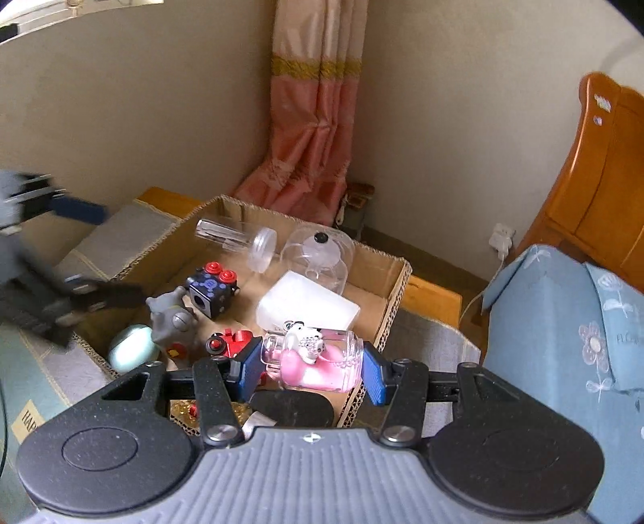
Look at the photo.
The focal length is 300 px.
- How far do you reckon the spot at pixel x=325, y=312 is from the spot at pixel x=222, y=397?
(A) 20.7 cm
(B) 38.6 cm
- (A)
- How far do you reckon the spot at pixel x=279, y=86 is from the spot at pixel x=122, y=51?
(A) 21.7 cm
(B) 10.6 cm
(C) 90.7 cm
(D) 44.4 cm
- (D)
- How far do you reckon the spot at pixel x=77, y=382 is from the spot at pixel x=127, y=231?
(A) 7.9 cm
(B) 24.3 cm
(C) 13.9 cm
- (B)
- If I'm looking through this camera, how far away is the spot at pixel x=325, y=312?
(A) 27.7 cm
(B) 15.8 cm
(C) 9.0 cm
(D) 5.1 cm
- (A)
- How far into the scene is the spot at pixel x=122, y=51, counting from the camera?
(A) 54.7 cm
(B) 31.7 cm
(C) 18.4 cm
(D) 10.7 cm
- (B)
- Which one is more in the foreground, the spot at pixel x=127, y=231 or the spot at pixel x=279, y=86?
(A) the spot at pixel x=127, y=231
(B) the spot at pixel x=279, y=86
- (A)
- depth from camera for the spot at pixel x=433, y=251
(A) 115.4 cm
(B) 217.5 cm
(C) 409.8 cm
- (A)
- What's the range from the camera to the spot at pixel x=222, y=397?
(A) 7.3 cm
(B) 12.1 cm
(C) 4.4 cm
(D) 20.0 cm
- (A)
